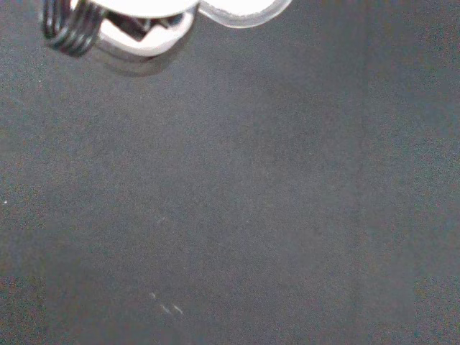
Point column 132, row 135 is 0.0 cm above the work surface.
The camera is 22.8 cm above the work surface.
